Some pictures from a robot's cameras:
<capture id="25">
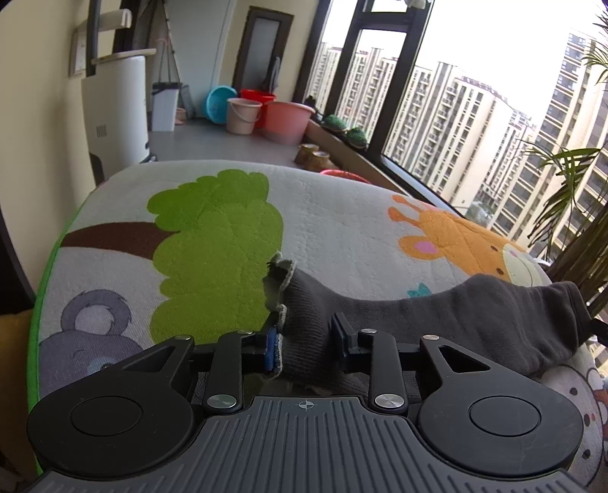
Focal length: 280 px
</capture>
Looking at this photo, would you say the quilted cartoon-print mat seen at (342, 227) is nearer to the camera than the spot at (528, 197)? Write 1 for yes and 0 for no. 1
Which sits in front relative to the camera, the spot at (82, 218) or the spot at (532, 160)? spot at (82, 218)
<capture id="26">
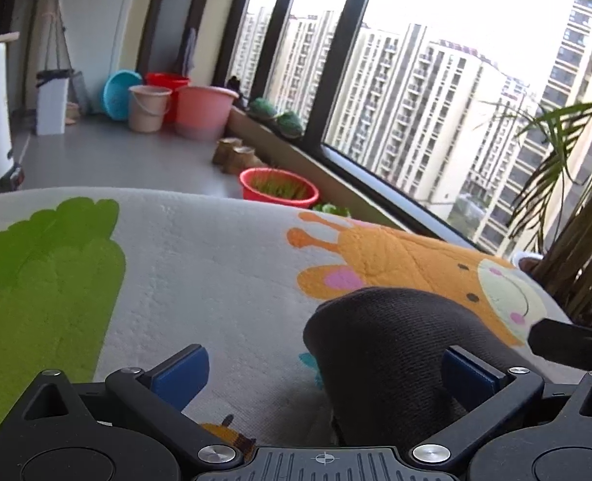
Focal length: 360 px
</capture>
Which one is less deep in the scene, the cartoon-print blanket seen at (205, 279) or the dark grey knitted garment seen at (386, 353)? dark grey knitted garment
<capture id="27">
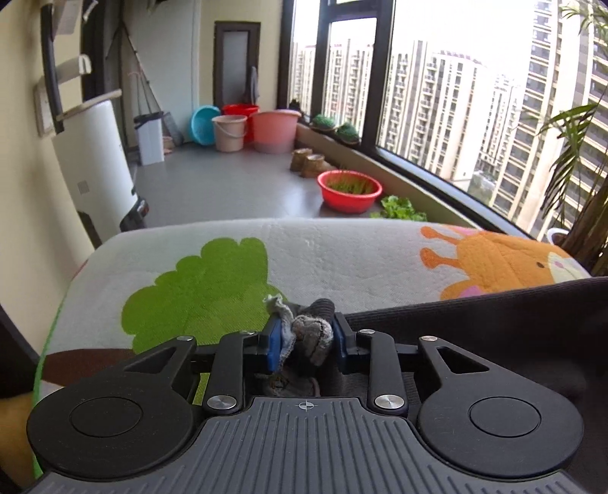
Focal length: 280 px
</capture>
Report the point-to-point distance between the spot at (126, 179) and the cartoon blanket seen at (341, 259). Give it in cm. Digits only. 46.6
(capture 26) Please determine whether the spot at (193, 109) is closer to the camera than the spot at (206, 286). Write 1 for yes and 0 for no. 0
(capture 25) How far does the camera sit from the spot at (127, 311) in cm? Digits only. 16.4
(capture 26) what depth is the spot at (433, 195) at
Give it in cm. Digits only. 141.9
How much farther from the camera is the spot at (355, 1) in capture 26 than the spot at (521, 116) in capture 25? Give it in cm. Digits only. 53.1
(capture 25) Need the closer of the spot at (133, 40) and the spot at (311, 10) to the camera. spot at (133, 40)
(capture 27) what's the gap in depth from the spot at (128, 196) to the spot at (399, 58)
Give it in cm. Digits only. 79.6
